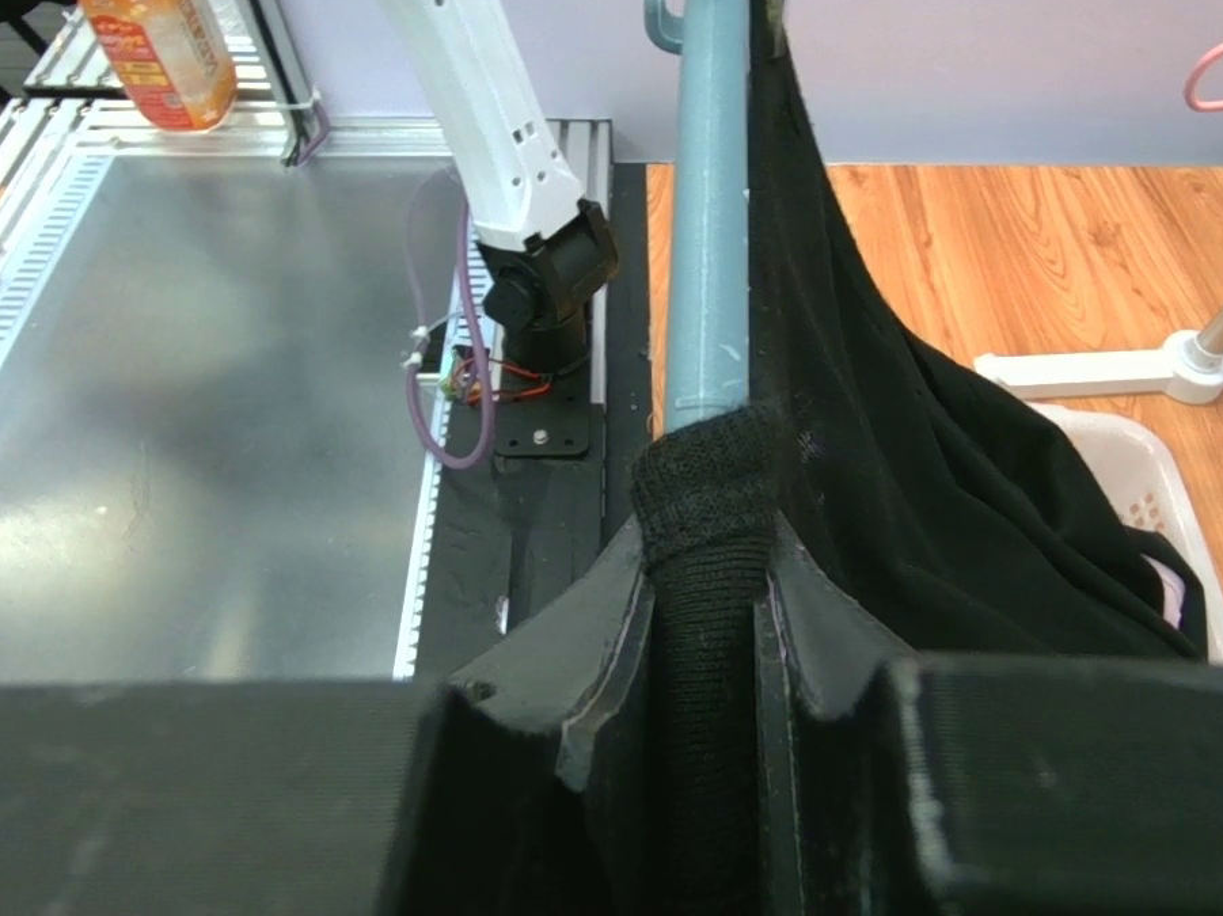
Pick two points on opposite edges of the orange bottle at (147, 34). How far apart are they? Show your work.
True size ≈ 9.8 cm
Opposite edges: (105, 52), (210, 8)
Size in the image = √((210 − 105)² + (52 − 8)²) = 114 px
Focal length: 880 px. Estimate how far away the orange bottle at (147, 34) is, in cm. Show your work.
Depth = focal length × true size ÷ size in the image = 880 × 9.8 ÷ 114 = 75.6 cm
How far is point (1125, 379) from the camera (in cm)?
70.0
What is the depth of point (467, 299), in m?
0.709
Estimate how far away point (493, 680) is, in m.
0.075
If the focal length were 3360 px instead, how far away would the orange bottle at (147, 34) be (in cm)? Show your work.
Depth = focal length × true size ÷ size in the image = 3360 × 9.8 ÷ 114 = 288.8 cm
